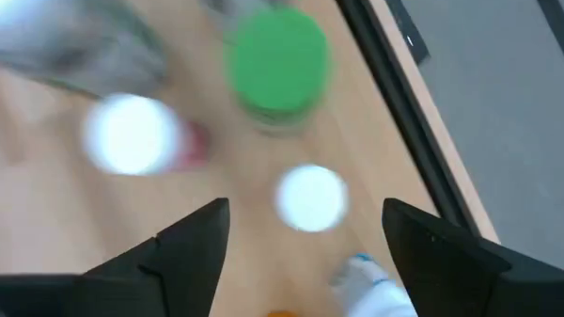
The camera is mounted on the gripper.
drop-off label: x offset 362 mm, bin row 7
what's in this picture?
A blurry view from above of several capped containers on a light wood surface, with two dark gripper fingers at the bottom edge.
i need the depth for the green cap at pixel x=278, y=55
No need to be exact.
Somewhere near 12 cm.
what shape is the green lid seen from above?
round
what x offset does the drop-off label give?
362 mm
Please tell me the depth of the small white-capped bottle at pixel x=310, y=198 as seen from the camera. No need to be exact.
15 cm, roughly.
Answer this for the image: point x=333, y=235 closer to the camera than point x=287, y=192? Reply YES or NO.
NO.
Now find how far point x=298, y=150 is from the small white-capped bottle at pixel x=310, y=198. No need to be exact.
The distance is about 7 cm.
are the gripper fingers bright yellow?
no, they're black
